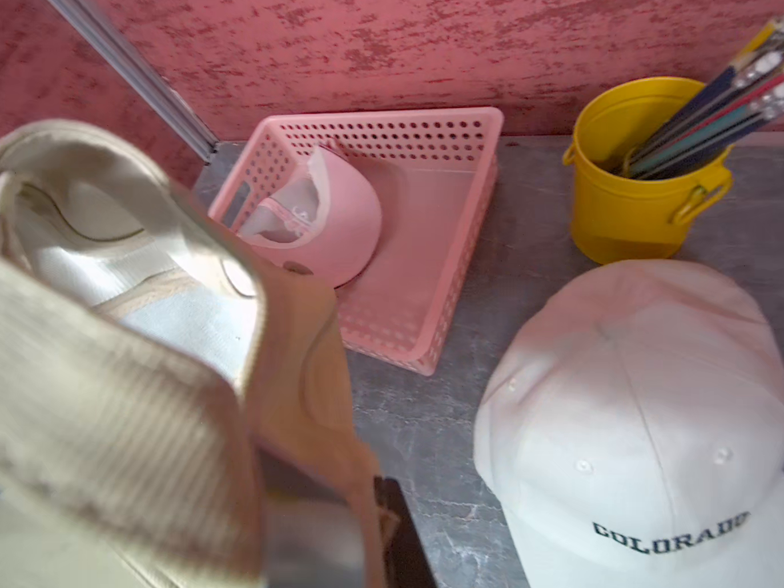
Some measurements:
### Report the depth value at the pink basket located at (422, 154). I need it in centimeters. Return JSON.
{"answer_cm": 47.1}

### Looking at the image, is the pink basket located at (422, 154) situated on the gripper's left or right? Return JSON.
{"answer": "right"}

